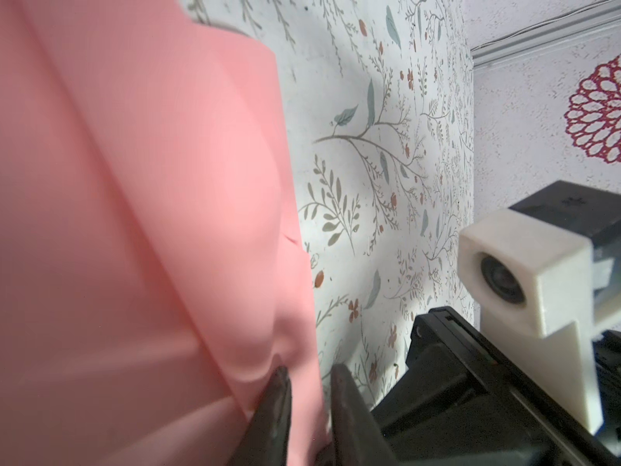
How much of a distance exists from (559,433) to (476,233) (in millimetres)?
82

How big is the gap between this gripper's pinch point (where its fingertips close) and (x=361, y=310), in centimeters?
6.6

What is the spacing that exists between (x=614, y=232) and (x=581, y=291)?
1.7 centimetres

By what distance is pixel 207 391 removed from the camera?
76 millimetres

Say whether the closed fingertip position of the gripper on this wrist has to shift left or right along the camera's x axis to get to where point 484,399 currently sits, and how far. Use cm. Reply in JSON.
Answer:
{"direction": "right", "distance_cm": 7.4}

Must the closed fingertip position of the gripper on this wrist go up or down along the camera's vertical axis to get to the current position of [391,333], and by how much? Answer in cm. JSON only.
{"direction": "down", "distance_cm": 1.9}

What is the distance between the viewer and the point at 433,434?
104mm

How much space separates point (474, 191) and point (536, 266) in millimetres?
702

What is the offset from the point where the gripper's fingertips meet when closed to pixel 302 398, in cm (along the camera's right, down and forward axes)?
(-0.4, 1.4, 1.4)

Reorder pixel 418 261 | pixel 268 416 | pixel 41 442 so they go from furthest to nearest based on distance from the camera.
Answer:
pixel 418 261
pixel 268 416
pixel 41 442

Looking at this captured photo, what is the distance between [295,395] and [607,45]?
33.04 inches

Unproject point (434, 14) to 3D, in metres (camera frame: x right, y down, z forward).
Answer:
(0.146, -0.240, 0.301)

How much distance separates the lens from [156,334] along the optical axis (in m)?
0.066

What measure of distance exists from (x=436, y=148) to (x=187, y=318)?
0.315 meters

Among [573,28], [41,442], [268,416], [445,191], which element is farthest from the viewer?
[573,28]

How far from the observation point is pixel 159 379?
0.066m

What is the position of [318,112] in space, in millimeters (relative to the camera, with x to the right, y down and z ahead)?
(3, -51, 118)

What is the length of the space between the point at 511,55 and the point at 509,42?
0.090ft

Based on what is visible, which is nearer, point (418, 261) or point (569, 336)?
point (569, 336)

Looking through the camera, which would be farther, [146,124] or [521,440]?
[521,440]

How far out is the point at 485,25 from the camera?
55.2 cm

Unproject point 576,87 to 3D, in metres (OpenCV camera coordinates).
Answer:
(0.566, -0.288, 0.544)

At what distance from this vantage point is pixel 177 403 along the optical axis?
70 millimetres

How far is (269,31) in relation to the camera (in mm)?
94

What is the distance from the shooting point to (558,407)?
0.344ft

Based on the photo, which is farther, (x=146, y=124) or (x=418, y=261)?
(x=418, y=261)

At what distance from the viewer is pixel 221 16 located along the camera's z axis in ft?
0.259
